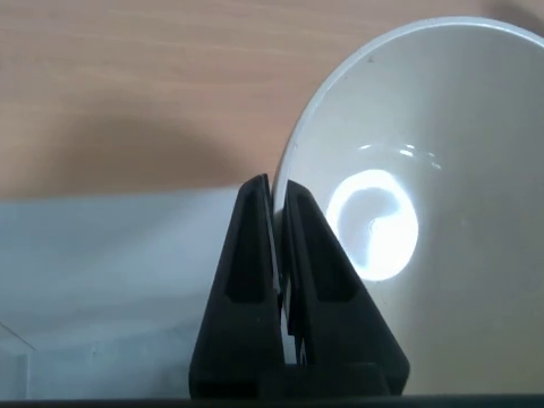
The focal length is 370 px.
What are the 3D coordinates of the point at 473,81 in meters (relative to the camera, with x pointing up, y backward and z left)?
(0.047, -0.147, -0.076)

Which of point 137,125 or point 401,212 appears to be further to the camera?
point 137,125

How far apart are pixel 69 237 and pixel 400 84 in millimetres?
256

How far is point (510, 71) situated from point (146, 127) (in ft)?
0.64

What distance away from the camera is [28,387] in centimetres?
73.6

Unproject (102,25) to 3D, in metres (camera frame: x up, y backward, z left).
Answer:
(0.138, -0.278, 0.131)

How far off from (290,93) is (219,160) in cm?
10.5

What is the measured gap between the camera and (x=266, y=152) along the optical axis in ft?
0.87

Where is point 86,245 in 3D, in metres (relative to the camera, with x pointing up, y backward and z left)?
(-0.035, -0.301, 0.156)

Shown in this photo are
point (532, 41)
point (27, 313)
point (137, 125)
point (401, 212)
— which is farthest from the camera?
point (27, 313)

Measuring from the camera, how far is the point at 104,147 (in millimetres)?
220

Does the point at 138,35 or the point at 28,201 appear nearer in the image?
the point at 28,201

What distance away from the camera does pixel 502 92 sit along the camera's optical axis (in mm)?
149

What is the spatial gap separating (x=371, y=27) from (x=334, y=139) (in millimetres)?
343

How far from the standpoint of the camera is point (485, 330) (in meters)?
0.15

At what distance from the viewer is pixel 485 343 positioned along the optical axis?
152 mm

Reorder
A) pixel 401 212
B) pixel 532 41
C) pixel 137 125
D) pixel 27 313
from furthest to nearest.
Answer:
pixel 27 313 > pixel 137 125 > pixel 401 212 > pixel 532 41

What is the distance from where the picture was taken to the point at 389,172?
0.17m

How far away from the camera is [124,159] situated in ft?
0.72

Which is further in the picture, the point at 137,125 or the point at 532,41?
the point at 137,125

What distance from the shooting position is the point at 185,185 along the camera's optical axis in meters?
0.23

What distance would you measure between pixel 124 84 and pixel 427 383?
0.812 ft

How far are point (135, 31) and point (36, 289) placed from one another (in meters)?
0.28
